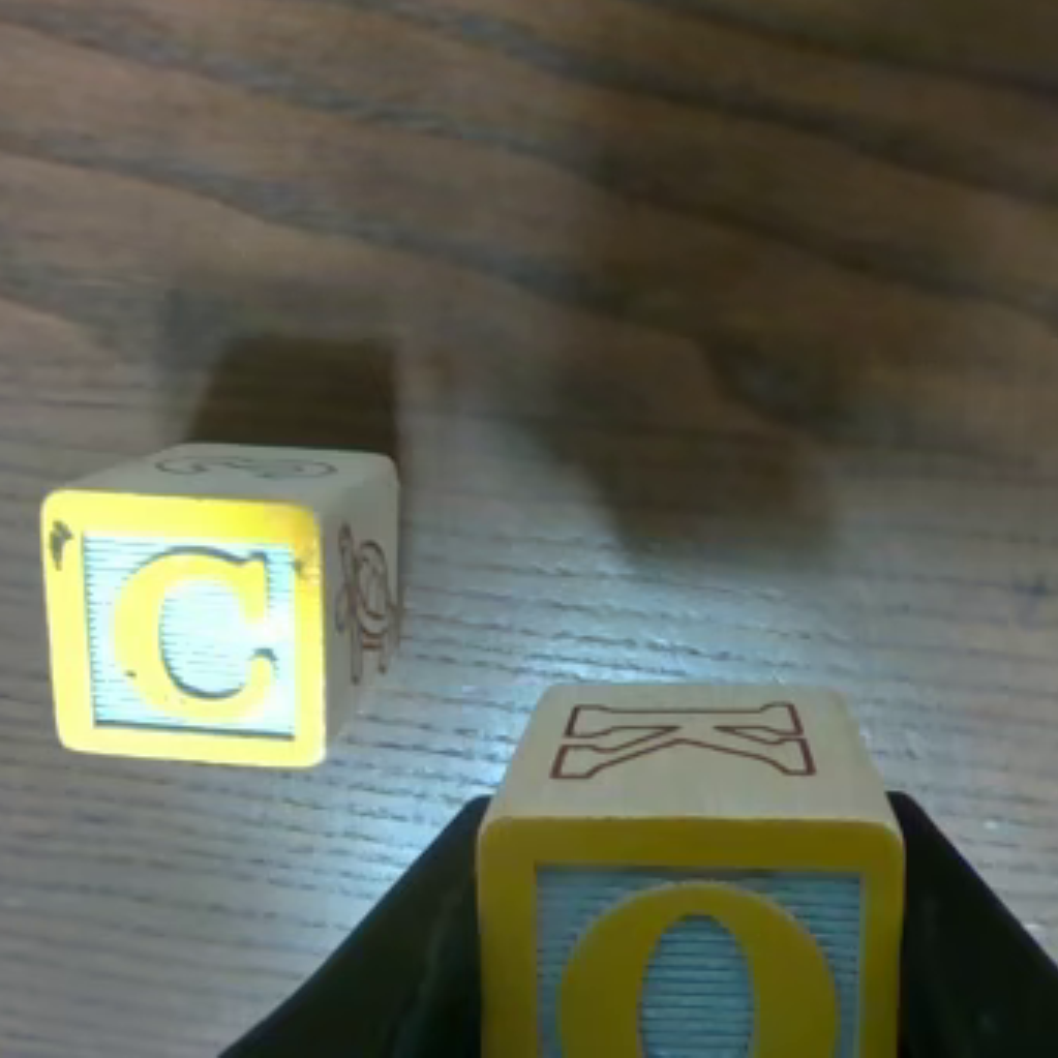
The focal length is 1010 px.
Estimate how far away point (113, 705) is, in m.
0.109
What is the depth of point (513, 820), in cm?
7.2
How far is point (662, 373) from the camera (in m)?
0.130
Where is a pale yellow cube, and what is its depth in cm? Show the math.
Position in the image: (221, 544)
Opposite edges: (48, 605), (398, 605)
Span in the image = 398 − 48 = 350 px
True span ≈ 3.9 cm
Depth = focal length × true span / span in the image = 1010 × 3.9 / 350 = 11.3 cm
